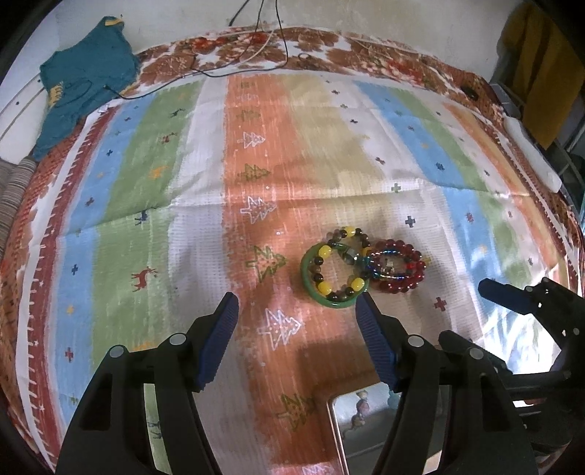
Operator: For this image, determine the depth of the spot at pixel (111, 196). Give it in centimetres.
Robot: 24.1 centimetres
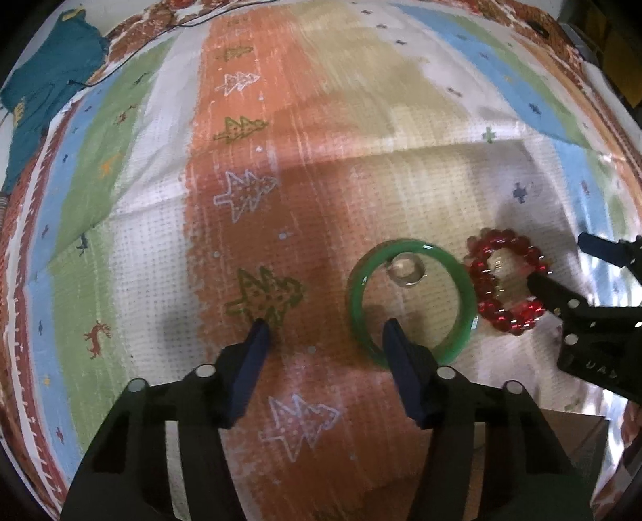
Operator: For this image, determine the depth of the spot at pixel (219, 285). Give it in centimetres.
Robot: 12.6 centimetres
